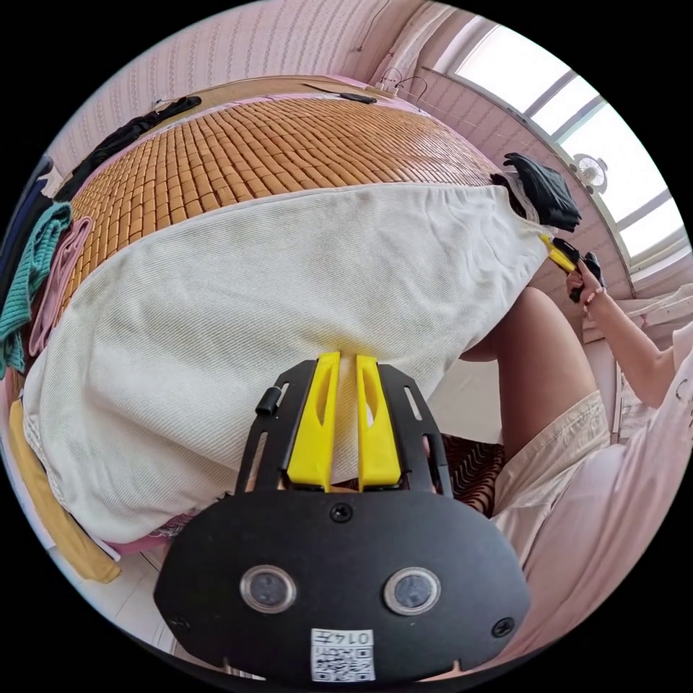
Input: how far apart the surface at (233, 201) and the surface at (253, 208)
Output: Roughly 81 mm in a straight line.
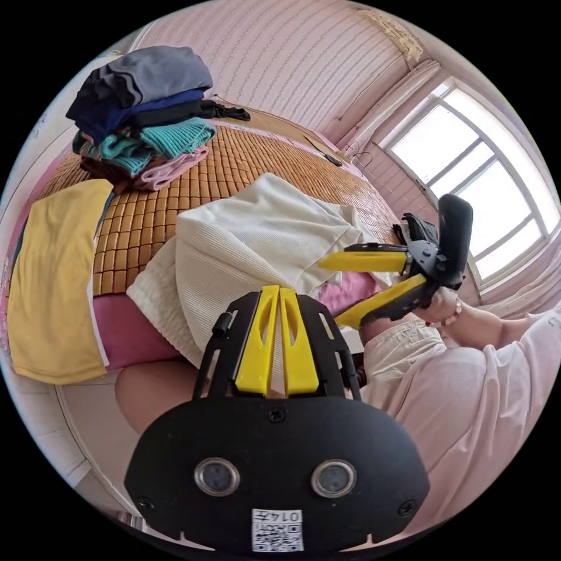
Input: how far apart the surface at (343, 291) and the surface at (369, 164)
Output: Roughly 2030 mm in a straight line.
